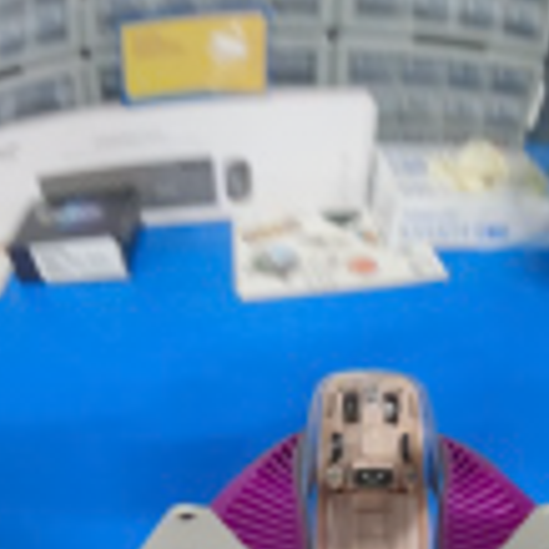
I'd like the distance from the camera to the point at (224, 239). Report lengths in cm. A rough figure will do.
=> 49 centimetres
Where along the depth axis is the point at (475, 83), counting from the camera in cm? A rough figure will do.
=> 48 centimetres
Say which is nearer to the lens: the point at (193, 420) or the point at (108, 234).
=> The point at (193, 420)
